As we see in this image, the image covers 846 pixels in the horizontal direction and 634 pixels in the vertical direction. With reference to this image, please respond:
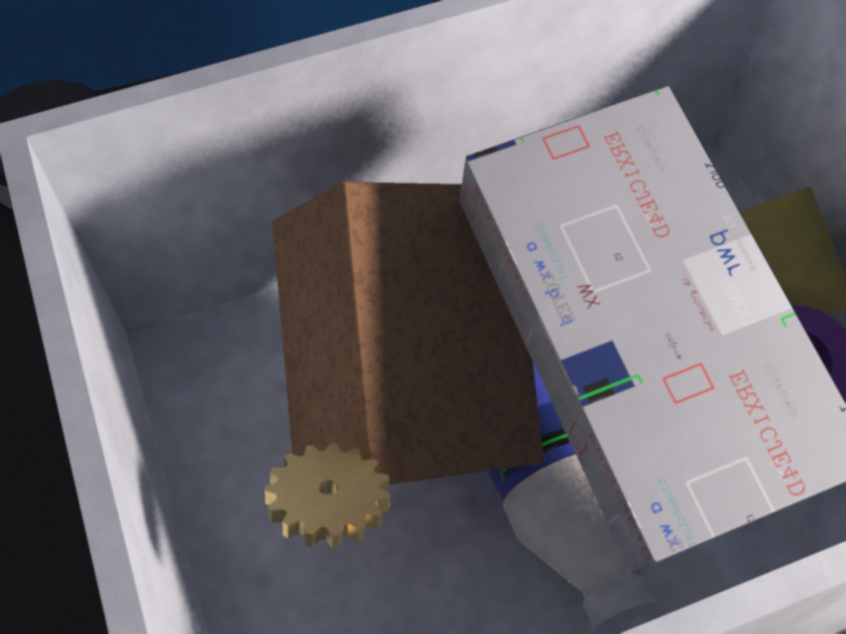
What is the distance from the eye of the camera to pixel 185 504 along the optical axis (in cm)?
52.8

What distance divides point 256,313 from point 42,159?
16.7 cm

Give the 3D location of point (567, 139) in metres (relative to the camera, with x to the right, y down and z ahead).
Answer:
(0.058, -0.071, 0.414)

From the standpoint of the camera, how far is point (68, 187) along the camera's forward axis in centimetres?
47.0

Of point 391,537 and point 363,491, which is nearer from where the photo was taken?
point 363,491

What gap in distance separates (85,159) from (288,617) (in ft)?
0.770

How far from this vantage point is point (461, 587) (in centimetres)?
50.4

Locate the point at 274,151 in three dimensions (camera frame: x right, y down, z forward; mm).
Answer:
(-72, -80, 501)

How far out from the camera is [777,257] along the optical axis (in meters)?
0.508

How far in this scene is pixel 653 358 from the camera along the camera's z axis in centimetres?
38.3

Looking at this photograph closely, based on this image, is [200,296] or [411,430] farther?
[200,296]

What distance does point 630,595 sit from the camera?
1.498ft

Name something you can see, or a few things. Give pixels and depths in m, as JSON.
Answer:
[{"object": "box", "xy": [401, 335], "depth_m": 0.426}]

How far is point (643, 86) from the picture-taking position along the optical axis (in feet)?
1.866

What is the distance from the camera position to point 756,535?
516 millimetres

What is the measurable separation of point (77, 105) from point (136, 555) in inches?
7.93

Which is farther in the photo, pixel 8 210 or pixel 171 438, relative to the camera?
pixel 8 210

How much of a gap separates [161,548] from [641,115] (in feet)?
0.872
